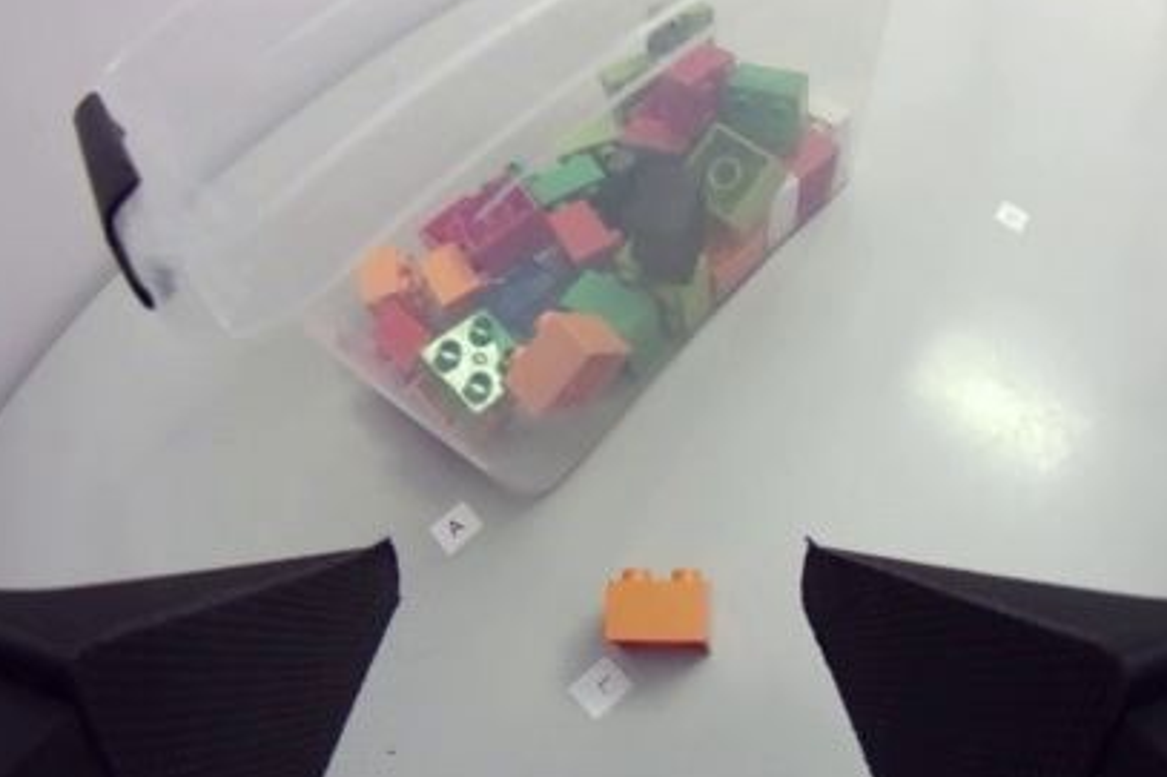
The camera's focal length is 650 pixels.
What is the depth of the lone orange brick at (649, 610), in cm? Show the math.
Physical size ~ 3.2 cm
Edges: (603, 610), (709, 610)
Size in the image = 709 - 603 = 106 px
Distance from the camera = focal length * physical size / size in the image = 650 * 3.2 / 106 = 19.6 cm
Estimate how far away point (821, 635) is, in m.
0.09
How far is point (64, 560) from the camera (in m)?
0.28
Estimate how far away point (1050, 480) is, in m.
0.20
